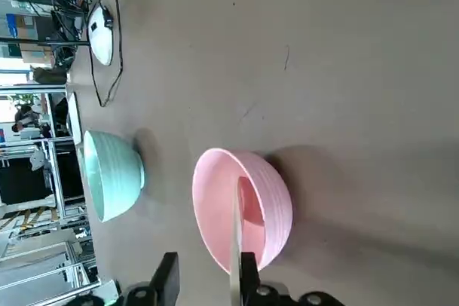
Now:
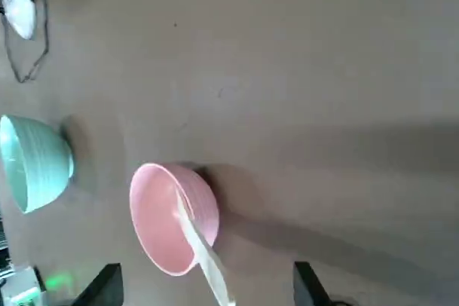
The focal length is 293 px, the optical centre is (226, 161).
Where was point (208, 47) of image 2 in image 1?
[270, 16]
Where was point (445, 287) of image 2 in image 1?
out of view
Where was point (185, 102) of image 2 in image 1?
[248, 85]
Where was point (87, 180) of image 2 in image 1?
[157, 189]
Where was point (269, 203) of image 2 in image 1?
[355, 186]
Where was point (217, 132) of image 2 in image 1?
[285, 110]
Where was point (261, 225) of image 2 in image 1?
[346, 216]
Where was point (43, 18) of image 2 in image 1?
[118, 41]
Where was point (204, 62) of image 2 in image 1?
[266, 35]
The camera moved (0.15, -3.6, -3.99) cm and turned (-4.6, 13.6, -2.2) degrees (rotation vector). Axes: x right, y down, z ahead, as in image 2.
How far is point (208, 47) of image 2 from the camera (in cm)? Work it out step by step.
Same point in image 1: (270, 16)
Lens distortion: small
Without the rotation = (270, 16) rotated by (4.6, -13.6, 2.2) degrees = (207, -12)
Shift in y = -12 - 47 = -59 px
Pixels from centre = -12 - 161 = -173 px
Depth = (focal length * move down - pixels from centre * move ahead) / shift = (293 * (-3.6) - (-173) * (-3.99)) / (-59) = (-1054.8 - 690.27) / (-59) = -1745.07 / (-59) = 29.6 cm
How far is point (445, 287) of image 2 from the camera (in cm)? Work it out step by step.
Same point in image 1: out of view, so can't triangulate
Estimated depth: about 18.4 cm
